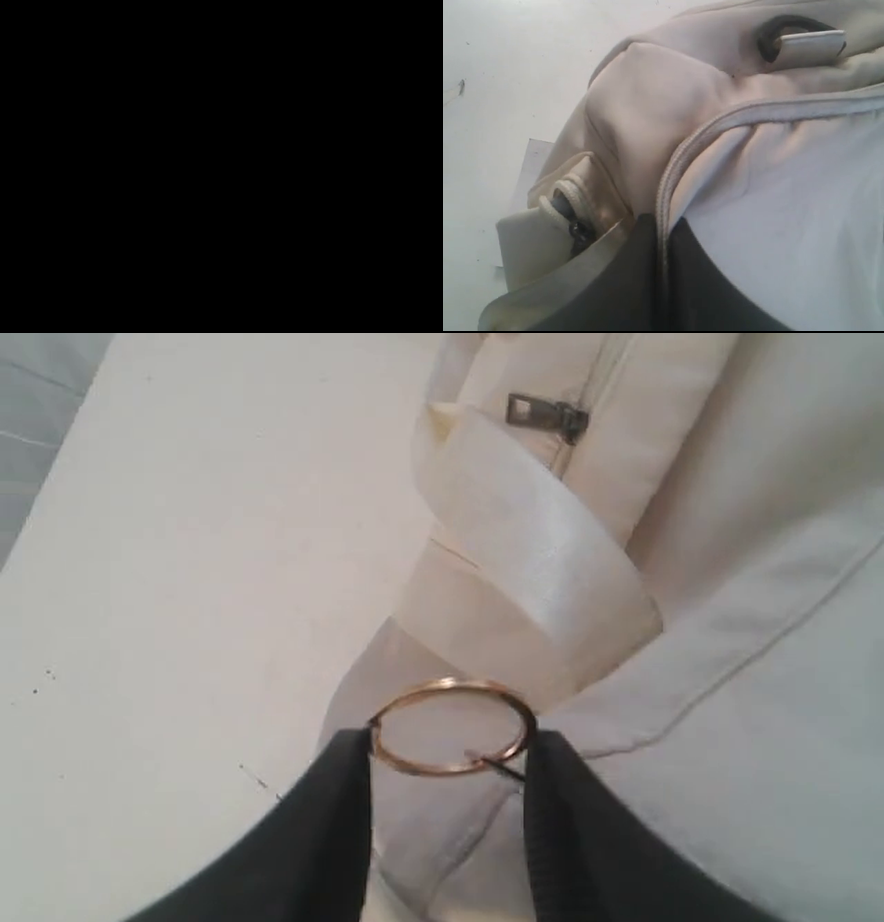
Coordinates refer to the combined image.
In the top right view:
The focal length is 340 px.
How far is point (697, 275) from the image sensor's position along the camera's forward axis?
0.264 feet

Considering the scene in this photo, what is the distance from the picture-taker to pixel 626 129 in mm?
137

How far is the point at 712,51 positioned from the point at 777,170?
66 mm

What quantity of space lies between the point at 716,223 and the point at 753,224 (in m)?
0.019

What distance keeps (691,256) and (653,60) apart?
9.1cm

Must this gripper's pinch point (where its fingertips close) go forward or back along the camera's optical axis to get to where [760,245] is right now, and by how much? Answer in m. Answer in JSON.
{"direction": "forward", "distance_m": 0.033}

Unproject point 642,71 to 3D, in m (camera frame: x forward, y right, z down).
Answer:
(0.147, -0.009, -0.034)

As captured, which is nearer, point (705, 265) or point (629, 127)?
point (705, 265)

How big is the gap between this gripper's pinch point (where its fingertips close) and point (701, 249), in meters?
0.029

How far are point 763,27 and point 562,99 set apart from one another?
188mm

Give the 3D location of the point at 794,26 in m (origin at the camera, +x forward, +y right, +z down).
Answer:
(0.177, 0.068, -0.064)

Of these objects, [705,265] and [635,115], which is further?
[635,115]

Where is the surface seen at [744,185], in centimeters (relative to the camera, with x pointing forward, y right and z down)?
(14.8, 3.5, 1.5)

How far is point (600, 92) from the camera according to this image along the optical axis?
14.6 cm

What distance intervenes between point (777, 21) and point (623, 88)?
90 millimetres

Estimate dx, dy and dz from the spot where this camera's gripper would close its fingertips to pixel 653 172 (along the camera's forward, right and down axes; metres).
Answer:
(0.008, -0.003, -0.024)

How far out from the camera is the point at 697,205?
0.451ft

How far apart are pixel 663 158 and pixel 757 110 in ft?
0.156

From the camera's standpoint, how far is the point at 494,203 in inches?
10.24

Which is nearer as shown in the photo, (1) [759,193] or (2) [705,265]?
(2) [705,265]

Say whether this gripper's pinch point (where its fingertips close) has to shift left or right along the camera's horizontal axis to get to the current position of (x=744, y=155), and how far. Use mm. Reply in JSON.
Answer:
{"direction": "right", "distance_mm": 35}

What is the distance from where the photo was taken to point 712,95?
14.9 centimetres

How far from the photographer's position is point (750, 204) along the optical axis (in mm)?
151

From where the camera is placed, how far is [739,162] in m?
0.145

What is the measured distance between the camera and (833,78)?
0.175m
